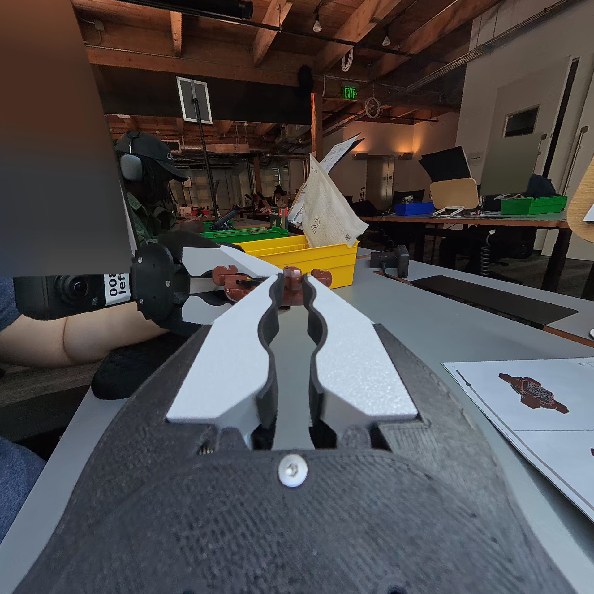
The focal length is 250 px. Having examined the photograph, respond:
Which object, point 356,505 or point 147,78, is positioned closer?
point 356,505

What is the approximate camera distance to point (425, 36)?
12.963 feet

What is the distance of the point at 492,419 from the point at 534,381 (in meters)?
0.09

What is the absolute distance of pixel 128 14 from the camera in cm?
336.2

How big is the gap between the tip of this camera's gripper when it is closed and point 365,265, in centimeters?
63.5

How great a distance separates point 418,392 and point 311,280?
0.07 metres

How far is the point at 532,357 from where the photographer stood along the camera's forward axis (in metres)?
0.29

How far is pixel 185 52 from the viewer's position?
389.2 centimetres

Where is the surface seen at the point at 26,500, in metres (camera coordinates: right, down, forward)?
(-0.198, 0.149, 0.183)

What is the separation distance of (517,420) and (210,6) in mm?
4354

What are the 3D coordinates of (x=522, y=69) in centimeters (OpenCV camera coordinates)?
(313.6, -316.7, 346.8)

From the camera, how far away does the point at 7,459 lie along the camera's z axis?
20.8cm

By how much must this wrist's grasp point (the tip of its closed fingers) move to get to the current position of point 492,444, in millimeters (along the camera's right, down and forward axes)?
(158, 131, 46)

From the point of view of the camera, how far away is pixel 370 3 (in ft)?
10.84

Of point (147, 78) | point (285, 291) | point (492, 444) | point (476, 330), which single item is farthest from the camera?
point (147, 78)

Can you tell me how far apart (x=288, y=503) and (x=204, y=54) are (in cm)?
573.3

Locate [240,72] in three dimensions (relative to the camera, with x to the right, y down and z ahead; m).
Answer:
(-0.958, -3.810, 4.230)

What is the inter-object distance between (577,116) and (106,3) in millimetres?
6096

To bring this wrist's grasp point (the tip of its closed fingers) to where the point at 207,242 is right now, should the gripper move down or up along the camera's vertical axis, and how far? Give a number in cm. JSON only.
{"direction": "up", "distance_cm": 3.2}

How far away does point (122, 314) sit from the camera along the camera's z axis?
0.34m

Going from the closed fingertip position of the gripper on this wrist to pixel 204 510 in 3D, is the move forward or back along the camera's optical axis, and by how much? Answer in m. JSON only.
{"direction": "back", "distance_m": 0.108}

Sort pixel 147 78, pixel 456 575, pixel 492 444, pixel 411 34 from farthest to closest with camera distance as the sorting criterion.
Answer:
pixel 411 34 > pixel 147 78 > pixel 492 444 > pixel 456 575

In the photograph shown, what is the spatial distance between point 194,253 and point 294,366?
180 mm

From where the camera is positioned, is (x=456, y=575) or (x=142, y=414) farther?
(x=142, y=414)

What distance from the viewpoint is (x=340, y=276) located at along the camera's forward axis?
565 mm

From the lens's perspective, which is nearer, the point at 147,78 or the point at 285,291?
the point at 285,291

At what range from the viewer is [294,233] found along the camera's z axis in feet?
5.46
